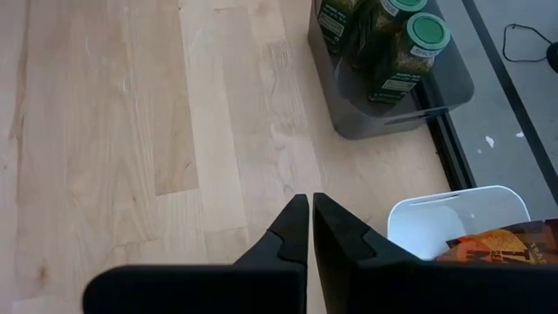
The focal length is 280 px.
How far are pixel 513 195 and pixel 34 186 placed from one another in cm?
48.6

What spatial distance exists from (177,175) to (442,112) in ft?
0.995

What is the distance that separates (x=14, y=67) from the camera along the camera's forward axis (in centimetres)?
33.8

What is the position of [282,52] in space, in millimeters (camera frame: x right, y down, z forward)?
(4, -144, 381)

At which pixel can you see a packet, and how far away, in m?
(497, 249), 0.258 m

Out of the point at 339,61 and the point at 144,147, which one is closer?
the point at 144,147

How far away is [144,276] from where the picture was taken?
0.114ft

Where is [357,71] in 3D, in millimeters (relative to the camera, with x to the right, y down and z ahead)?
(103, -118, 378)

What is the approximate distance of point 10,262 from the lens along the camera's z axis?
279 millimetres

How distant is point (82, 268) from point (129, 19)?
31.1cm

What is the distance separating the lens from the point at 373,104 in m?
0.369

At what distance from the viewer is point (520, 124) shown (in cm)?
138.4

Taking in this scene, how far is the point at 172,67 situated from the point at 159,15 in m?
0.085

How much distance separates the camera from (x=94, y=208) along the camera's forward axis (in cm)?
30.1

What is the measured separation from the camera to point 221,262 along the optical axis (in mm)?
298

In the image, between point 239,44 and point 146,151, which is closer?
point 146,151

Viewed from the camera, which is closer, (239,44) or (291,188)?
(291,188)

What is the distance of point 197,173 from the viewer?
0.323 m
